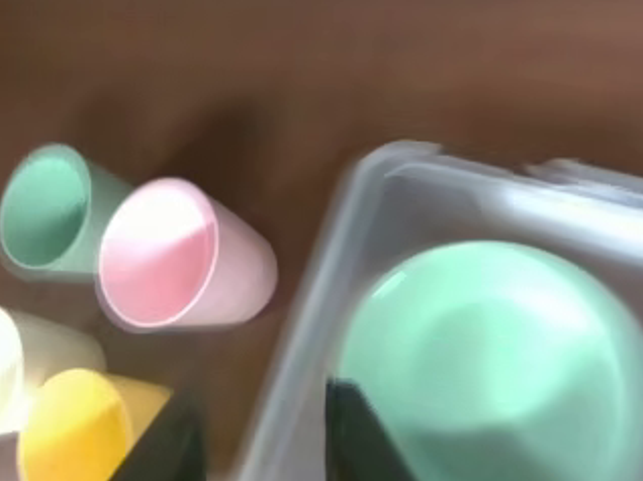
<question>is the pink cup seen at 185,259 thinner than 20 centimeters across
Write 1 for yes and 0 for no.</question>
<answer>1</answer>
<question>In terms of distance to the camera, which is greater: the green cup seen at 63,193 or the teal bowl seen at 500,360?</question>
<answer>The green cup.</answer>
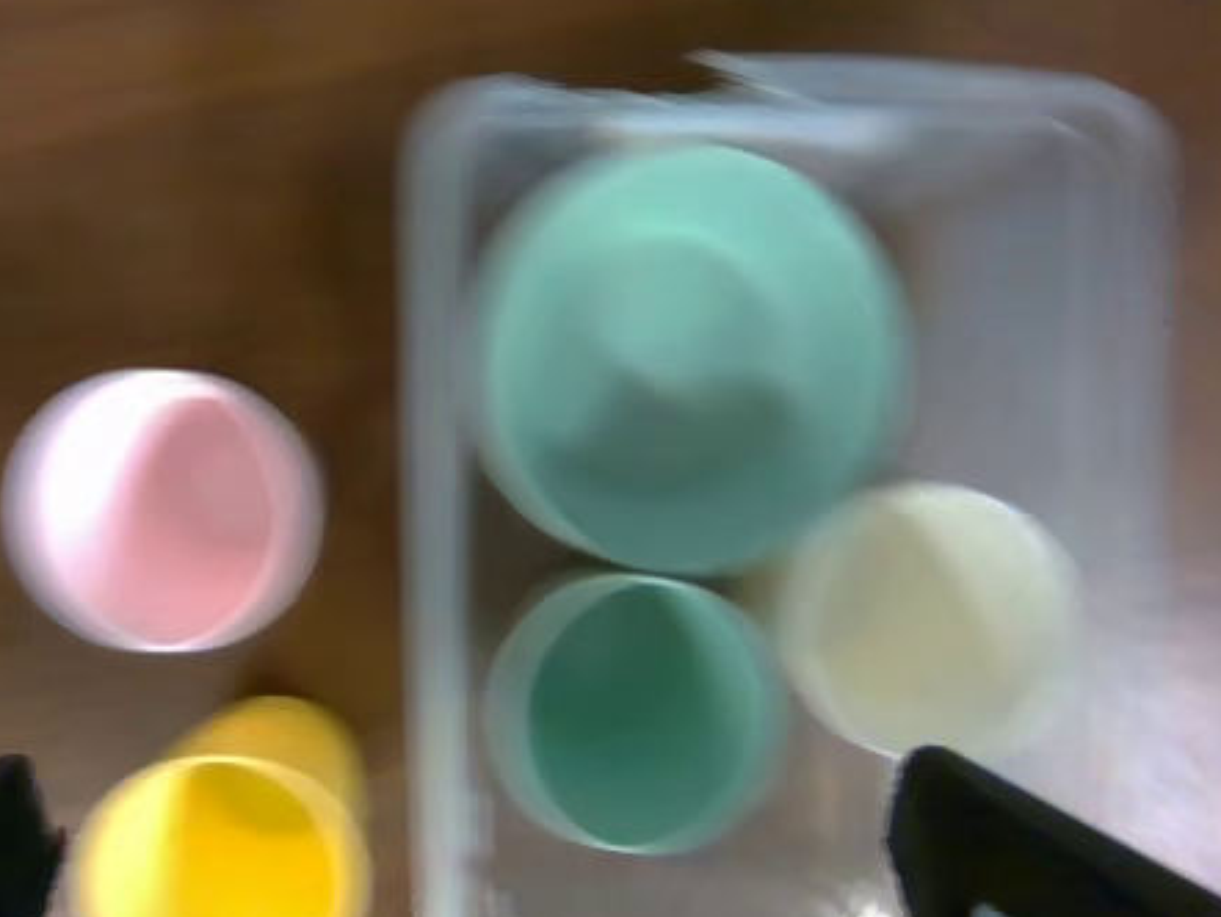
<question>is the green cup seen at 694,324 thinner than 6.6 centimeters across
Write 1 for yes and 0 for no.</question>
<answer>0</answer>
